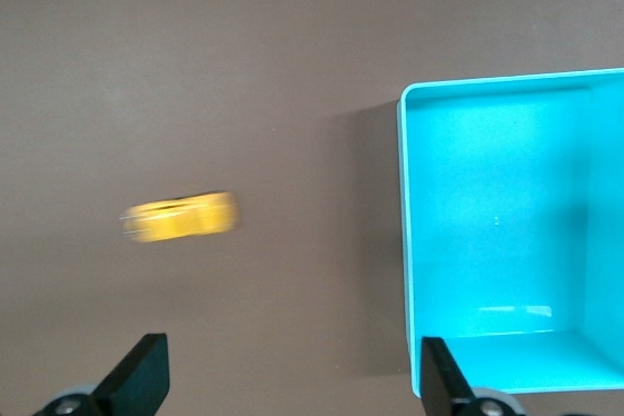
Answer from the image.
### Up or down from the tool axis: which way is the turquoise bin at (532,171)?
Up

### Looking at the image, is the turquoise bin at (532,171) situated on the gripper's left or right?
Right

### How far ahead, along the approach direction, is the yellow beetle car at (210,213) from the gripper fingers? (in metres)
About 0.356 metres

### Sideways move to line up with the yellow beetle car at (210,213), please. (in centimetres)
Left: 12.5 centimetres

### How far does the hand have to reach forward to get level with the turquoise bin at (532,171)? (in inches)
About 13.4 inches

